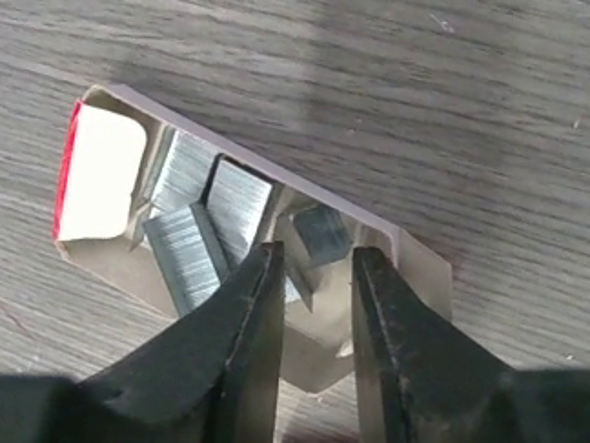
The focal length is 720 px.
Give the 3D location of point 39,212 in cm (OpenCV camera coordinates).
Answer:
(-6.4, -0.2, 18.2)

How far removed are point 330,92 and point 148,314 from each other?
78mm

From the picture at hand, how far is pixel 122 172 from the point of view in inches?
6.38

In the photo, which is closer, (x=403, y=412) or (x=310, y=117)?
(x=403, y=412)

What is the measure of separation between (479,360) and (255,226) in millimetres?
74

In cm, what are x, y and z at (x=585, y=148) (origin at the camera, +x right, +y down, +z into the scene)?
(5.2, -1.3, 12.5)

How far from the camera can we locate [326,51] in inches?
5.34

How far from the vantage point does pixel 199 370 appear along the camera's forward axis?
0.08m

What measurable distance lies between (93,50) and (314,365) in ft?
0.28

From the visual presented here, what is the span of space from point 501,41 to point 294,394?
0.10m

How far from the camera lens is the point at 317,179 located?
14.8 cm

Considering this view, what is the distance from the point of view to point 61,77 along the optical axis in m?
0.16

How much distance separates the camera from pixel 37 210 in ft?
0.60

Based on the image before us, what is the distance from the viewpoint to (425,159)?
0.14m

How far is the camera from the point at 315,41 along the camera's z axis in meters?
0.14

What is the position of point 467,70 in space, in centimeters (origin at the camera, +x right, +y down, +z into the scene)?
(3.1, -2.7, 12.7)

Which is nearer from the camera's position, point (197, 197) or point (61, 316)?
point (197, 197)

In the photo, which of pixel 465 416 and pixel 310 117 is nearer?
pixel 465 416

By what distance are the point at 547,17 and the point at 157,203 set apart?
9.1 centimetres

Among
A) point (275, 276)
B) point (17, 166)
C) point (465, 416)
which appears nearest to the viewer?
point (465, 416)

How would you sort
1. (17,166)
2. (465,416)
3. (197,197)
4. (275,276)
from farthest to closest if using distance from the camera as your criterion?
(17,166) → (197,197) → (275,276) → (465,416)

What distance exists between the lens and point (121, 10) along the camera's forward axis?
149 millimetres

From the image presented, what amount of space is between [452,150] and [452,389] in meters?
0.07
